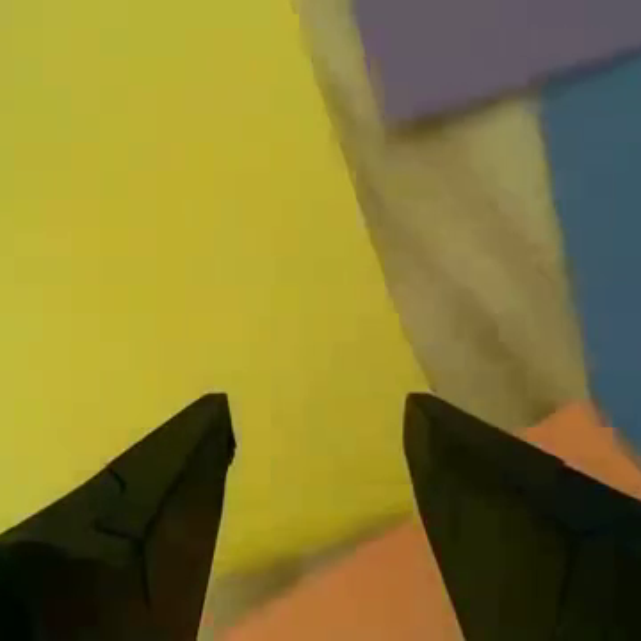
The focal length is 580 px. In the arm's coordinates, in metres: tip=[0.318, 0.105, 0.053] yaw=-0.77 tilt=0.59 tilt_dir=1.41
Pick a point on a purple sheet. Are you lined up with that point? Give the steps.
Purple sheet: at (458, 52)
Spot straight below the gripper: (377, 410)
Offset right in the picture ≈ 0.025 m
Offset up in the picture ≈ 0.101 m
Picture right, in the arm's axes = (cos(yaw), sin(yaw)) = (cos(-0.77), sin(-0.77)) = (0.718, -0.696)
Picture up, in the arm's axes = (-sin(yaw), cos(yaw)) = (0.696, 0.718)
Move = offset right × picture right + offset up × picture up = 0.025 × (0.718, -0.696) + 0.101 × (0.696, 0.718) = (0.088, 0.055) m
Target = tip + move = (0.318, 0.105) + (0.088, 0.055) = (0.406, 0.160) m
Distance to move = √(0.088² + 0.055²) = 0.104 m
Lined up (within 0.02 m)? 0.104 ≥ 0.02, so no
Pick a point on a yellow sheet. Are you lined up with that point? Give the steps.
Yellow sheet: at (34, 241)
Spot straight below the gripper: (377, 410)
Offset right in the picture ≈ -0.121 m
Offset up in the picture ≈ 0.058 m
Picture right, in the arm's axes = (cos(yaw), sin(yaw)) = (cos(-0.77), sin(-0.77)) = (0.718, -0.696)
Picture up, in the arm's axes = (-sin(yaw), cos(yaw)) = (0.696, 0.718)
Move = offset right × picture right + offset up × picture up = -0.121 × (0.718, -0.696) + 0.058 × (0.696, 0.718) = (-0.047, 0.126) m
Target = tip + move = (0.318, 0.105) + (-0.047, 0.126) = (0.271, 0.231) m
Distance to move = √((-0.047)² + 0.126²) = 0.134 m
Lined up (within 0.02 m)? 0.134 ≥ 0.02, so no
